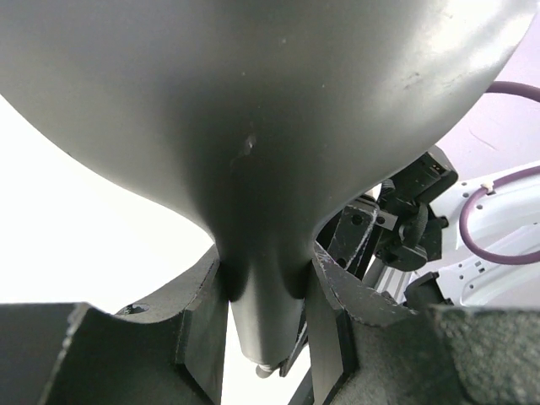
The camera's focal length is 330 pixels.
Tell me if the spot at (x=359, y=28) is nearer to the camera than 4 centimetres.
no

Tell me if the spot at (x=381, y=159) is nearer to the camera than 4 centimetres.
no

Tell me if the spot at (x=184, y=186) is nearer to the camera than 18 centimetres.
yes

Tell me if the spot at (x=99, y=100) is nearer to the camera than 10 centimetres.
yes

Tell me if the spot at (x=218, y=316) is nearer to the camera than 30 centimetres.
yes

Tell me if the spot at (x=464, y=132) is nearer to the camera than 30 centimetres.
no

